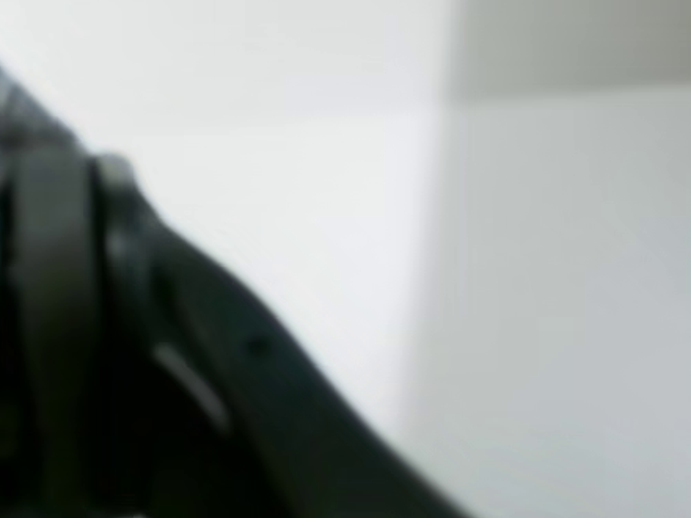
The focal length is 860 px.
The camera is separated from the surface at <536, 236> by twenty-four centimetres.
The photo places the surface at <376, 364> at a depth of twenty-one centimetres.
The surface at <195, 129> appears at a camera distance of twenty-one centimetres.
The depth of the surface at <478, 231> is twenty-three centimetres.
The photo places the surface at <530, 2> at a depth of twenty-six centimetres.
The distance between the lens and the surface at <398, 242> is twenty-two centimetres.
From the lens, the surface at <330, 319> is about twenty-one centimetres away.
